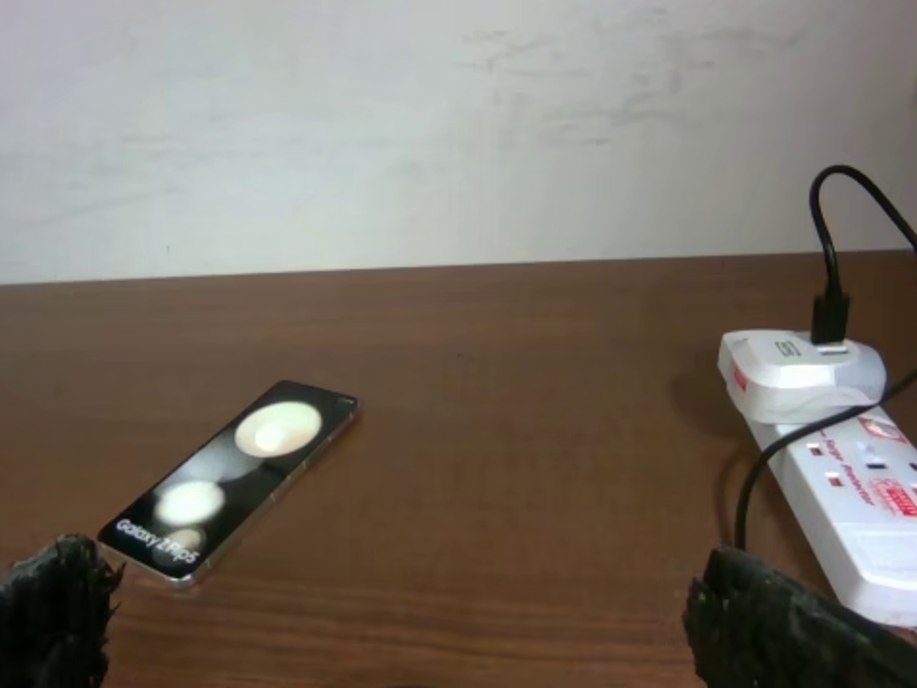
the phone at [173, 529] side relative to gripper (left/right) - Left.
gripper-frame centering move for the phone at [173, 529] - 5.0 inches to the left, then 6.3 inches down.
